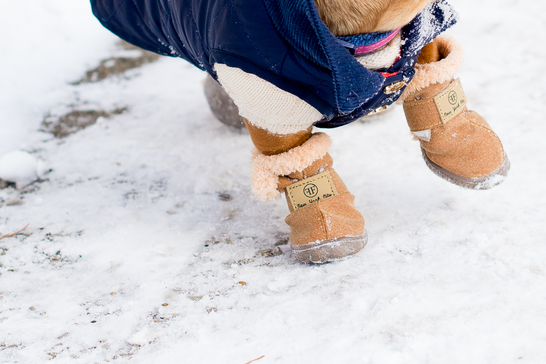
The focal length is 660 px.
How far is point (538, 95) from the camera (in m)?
0.558
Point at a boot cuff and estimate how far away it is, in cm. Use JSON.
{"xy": [285, 165], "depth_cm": 41.4}
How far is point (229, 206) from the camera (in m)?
0.496
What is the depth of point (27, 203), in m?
0.506
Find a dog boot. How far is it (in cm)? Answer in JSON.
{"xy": [451, 122], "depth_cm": 43.2}
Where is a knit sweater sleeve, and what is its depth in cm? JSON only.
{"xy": [265, 102], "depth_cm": 37.9}
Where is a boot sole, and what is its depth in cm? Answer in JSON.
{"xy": [470, 180], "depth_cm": 43.8}
